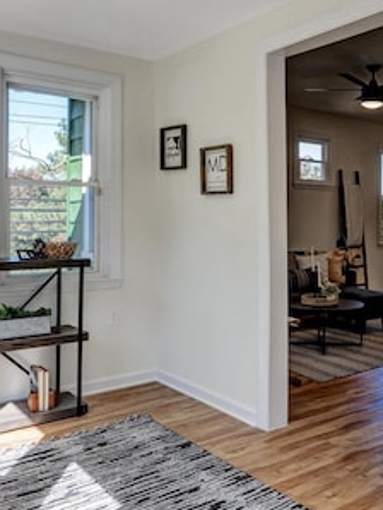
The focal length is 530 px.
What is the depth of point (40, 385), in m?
3.43
